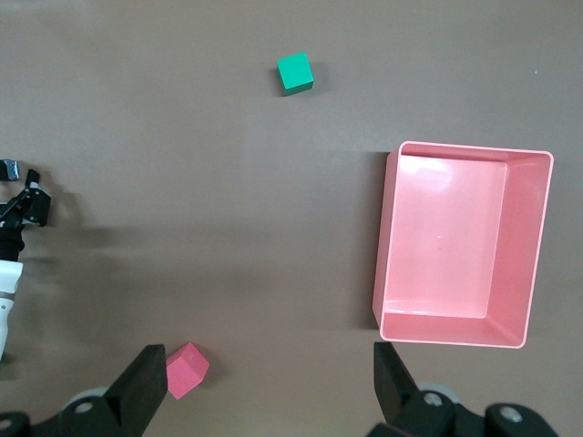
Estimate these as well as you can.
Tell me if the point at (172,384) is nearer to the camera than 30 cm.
no

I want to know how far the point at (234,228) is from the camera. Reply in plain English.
65.3 cm or so.

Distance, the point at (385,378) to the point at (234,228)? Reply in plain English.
About 54.6 cm.

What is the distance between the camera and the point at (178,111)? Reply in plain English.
Maybe 62.6 cm.

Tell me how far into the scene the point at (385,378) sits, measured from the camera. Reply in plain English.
The point at (385,378) sits about 12.7 cm away.

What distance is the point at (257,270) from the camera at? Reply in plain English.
Looks like 66.3 cm.

